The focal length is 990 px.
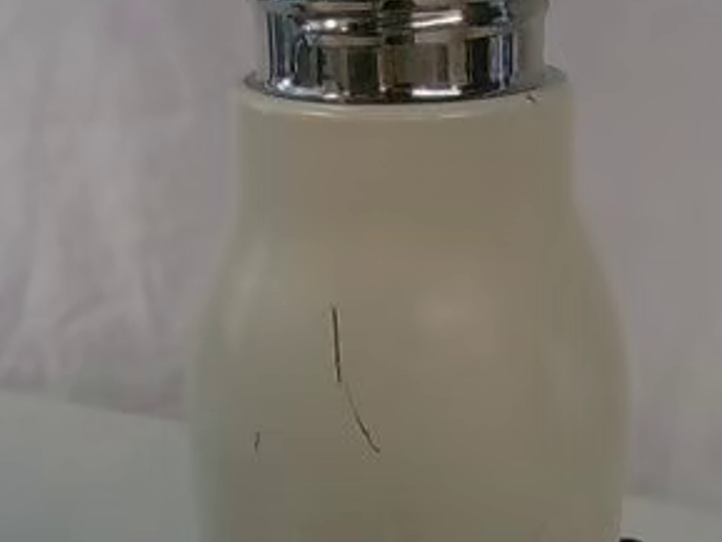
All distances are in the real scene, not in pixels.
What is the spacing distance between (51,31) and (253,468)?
1.638 ft

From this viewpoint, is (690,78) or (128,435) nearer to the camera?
(690,78)

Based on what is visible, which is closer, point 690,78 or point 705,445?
point 690,78

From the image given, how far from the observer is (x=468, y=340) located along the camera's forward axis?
128mm

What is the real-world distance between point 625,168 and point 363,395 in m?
0.418

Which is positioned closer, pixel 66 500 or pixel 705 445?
pixel 66 500

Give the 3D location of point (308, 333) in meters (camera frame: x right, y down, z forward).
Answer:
(-0.007, 0.008, 0.130)

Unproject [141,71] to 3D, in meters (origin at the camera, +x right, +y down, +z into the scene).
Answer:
(-0.127, -0.116, 0.570)

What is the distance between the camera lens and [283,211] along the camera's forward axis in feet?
0.426

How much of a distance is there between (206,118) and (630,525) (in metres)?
0.319

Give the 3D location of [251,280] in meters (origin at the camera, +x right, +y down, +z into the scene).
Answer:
(-0.015, 0.001, 0.135)

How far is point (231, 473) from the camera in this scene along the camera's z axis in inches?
5.58

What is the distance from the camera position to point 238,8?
546mm

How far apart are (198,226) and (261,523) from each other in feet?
1.503

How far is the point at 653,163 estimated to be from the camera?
51.3 centimetres

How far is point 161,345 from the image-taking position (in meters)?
0.616

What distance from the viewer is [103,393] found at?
0.635 m

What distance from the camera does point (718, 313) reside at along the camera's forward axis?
526mm

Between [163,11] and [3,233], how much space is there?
0.592ft

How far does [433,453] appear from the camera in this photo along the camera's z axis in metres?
0.130
